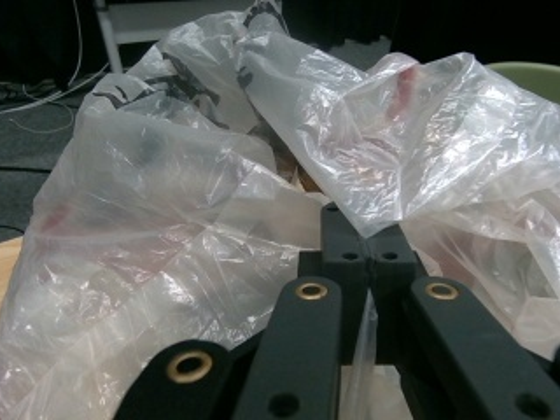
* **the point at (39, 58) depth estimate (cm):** 160
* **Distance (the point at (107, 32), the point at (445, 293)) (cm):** 170
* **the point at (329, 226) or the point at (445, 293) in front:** point at (445, 293)
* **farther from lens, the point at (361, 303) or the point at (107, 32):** point at (107, 32)
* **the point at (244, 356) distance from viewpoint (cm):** 6
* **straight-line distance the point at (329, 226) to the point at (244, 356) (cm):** 4
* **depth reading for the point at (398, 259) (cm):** 8
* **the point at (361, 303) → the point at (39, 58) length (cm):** 191
